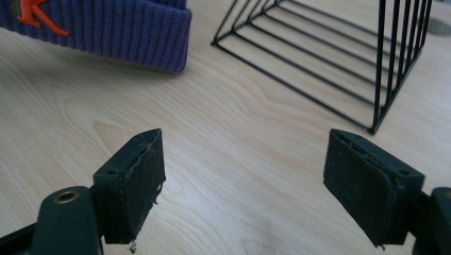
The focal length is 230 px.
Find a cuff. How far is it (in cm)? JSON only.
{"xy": [106, 27], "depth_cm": 19.6}
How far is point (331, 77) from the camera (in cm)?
24.4
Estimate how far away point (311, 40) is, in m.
0.281
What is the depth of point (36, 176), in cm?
16.9
